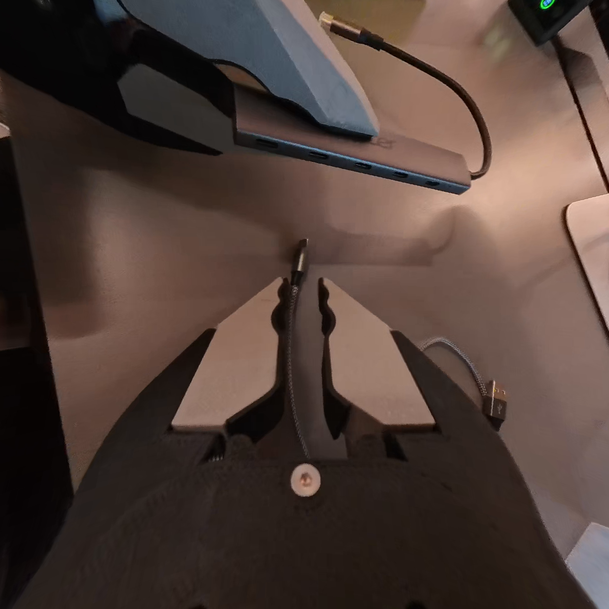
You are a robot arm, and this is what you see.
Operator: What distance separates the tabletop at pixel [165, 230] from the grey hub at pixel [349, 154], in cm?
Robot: about 10.1 cm
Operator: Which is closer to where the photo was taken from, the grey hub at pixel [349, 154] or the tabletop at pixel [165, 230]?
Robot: the grey hub
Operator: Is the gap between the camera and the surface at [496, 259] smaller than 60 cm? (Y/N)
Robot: Y
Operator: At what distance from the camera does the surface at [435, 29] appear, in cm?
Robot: about 25.9 cm
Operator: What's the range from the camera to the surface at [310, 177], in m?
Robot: about 0.176 m
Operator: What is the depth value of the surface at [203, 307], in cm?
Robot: about 13.7 cm
